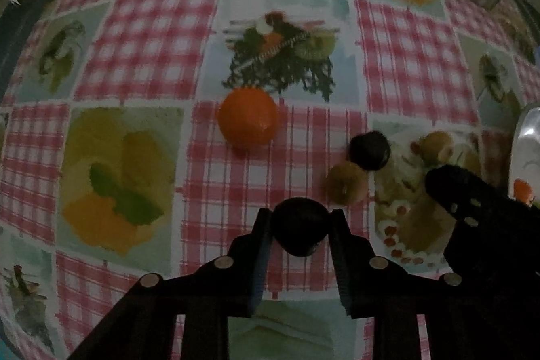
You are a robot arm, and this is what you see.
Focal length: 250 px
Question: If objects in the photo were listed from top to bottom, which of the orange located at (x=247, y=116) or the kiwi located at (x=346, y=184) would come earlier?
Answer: the orange

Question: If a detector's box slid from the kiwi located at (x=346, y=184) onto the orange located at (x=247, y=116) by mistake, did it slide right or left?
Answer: left

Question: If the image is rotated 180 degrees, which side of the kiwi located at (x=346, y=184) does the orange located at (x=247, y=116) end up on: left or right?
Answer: right

